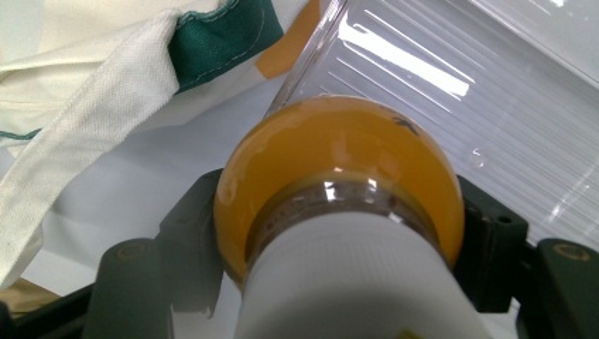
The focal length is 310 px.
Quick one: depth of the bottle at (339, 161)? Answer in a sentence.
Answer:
The z-distance from the camera to the bottle at (339, 161) is 7.2cm.
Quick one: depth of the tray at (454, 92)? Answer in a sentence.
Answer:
The z-distance from the camera to the tray at (454, 92) is 20.1cm.
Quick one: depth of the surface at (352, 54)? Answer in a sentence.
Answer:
The z-distance from the camera to the surface at (352, 54) is 19.7cm.
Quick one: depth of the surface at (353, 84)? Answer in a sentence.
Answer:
The z-distance from the camera to the surface at (353, 84) is 20.2cm.
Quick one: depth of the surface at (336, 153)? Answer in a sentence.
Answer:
The z-distance from the camera to the surface at (336, 153) is 7.2cm.
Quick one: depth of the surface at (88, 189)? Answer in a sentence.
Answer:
The z-distance from the camera to the surface at (88, 189) is 23.1cm.
